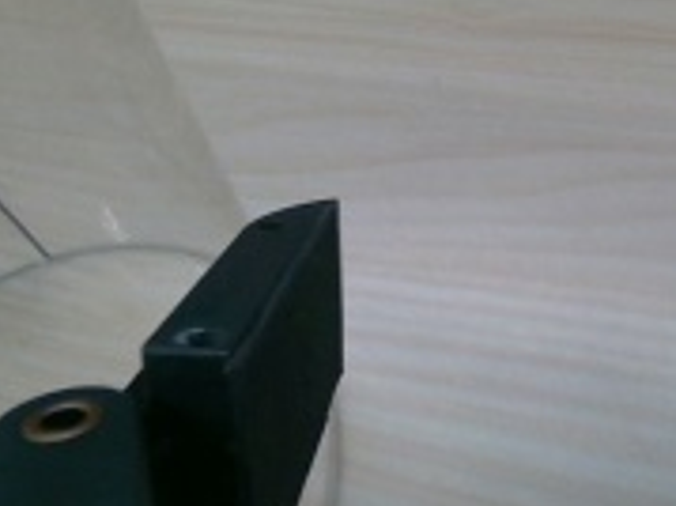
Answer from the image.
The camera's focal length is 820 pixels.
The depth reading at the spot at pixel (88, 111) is 287 mm.
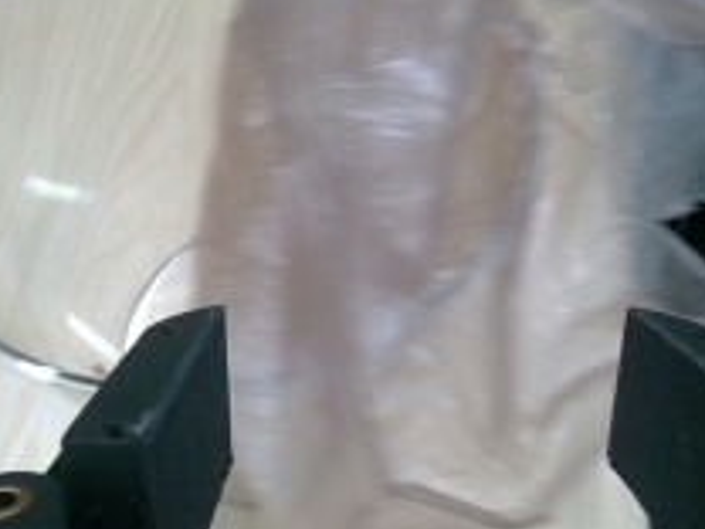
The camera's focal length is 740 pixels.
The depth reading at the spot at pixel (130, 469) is 69 mm.
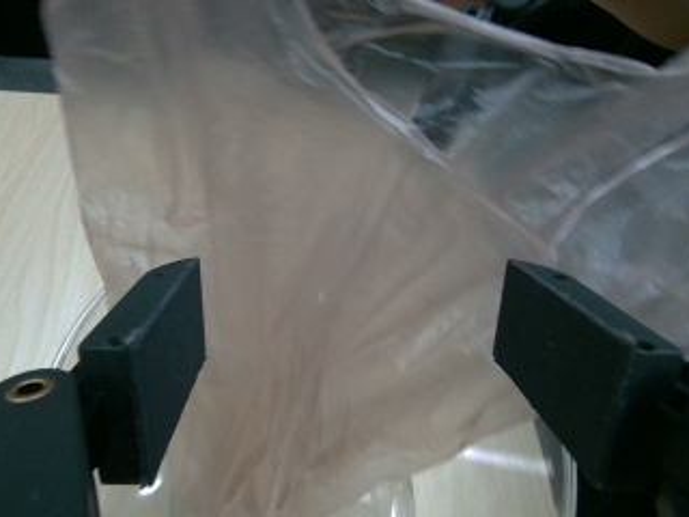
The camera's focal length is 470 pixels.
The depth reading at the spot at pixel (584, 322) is 83 mm.
